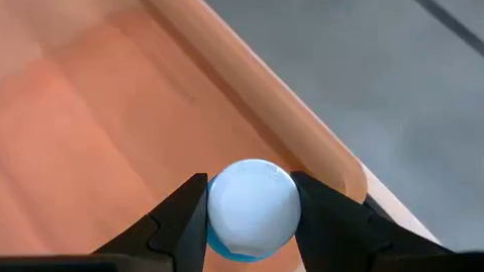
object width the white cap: 1.0 inches.
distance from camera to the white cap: 3.5 inches.
